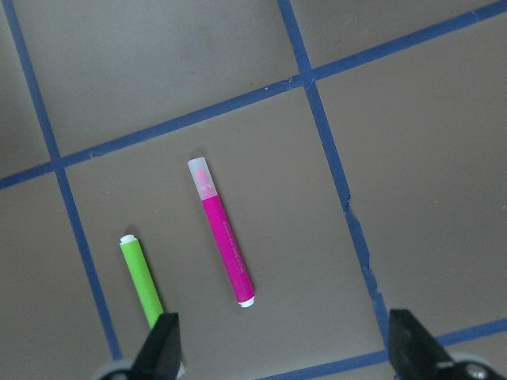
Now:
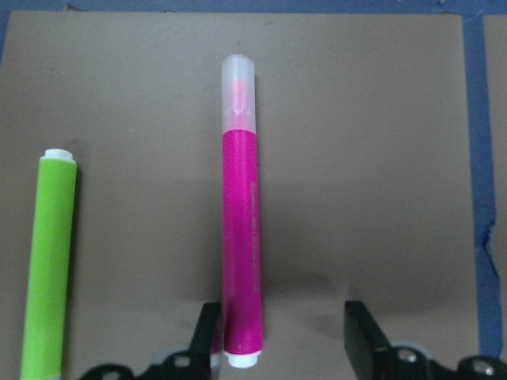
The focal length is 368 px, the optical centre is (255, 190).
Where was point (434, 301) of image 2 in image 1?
[331, 246]
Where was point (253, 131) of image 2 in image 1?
[216, 194]
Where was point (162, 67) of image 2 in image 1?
[157, 172]
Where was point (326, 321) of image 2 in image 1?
[283, 272]
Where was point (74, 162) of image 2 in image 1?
[135, 239]
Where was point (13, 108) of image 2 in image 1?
[92, 220]
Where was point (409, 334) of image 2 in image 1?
[324, 265]
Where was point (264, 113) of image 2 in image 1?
[218, 179]
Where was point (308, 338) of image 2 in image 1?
[278, 282]
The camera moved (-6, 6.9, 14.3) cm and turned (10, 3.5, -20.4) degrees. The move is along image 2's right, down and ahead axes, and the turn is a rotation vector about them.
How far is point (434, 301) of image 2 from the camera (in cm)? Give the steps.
Same point in image 1: (331, 246)
Lens distortion: small
Without the rotation = (331, 246) rotated by (-10, -3.5, 20.4) degrees = (275, 332)
Disparity in x = 275 - 434 = -159 px
Pixels from centre = 275 - 255 = 20 px
Depth = (focal length * move right - pixels from centre * move ahead) / disparity = (368 * (-6) - 20 * 14.3) / (-159) = (-2208 - 286) / (-159) = -2494 / (-159) = 15.7 cm
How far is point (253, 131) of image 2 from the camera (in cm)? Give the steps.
Same point in image 1: (216, 194)
Lens distortion: small
Without the rotation = (216, 194) rotated by (-10, -3.5, 20.4) degrees = (182, 240)
Disparity in y = 240 - 131 = 109 px
Pixels from centre = 240 - 190 = 50 px
Depth = (focal length * move down - pixels from centre * move ahead) / disparity = (368 * 6.9 - 50 * 14.3) / 109 = (2539.2 - 715) / 109 = 1824.2 / 109 = 16.7 cm
